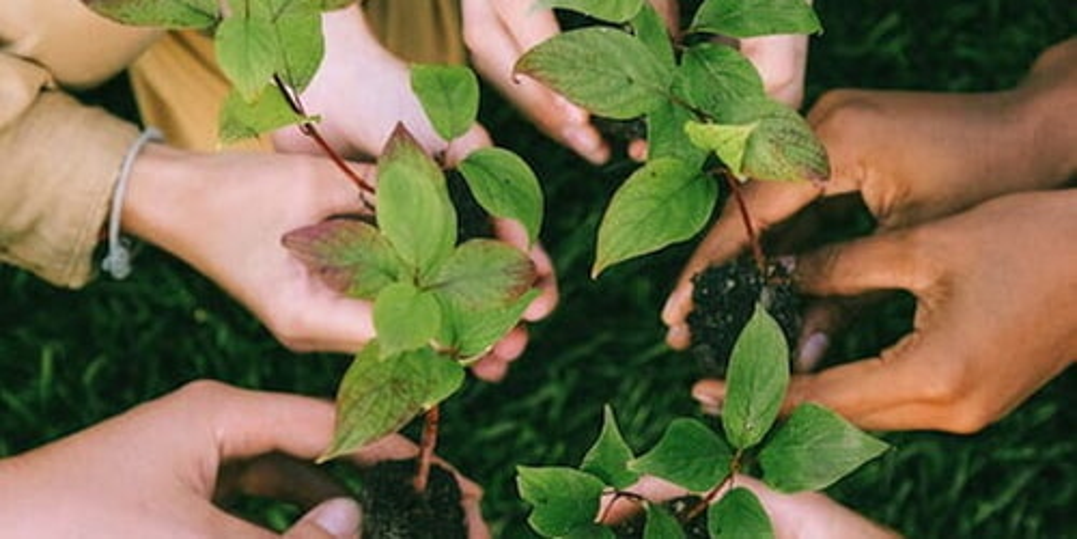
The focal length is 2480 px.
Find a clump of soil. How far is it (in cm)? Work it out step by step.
Location: (737, 307)
Edges: (692, 341), (787, 274)
Size in the image = sqrt((787 - 692)^2 + (341 - 274)^2) = 116 px
Actual size: about 4.8 cm
Distance from the camera = focal length * actual size / size in the image = 2480 * 4.8 / 116 = 102.6 cm
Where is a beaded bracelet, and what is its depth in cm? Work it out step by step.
Location: (115, 210)
Edges: (110, 274), (147, 128)
Size in the image = sqrt((147 - 110)^2 + (274 - 128)^2) = 151 px
Actual size: about 6.7 cm
Distance from the camera = focal length * actual size / size in the image = 2480 * 6.7 / 151 = 110.0 cm
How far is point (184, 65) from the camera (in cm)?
115.8
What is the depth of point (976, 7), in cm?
124.8
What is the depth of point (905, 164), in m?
1.042
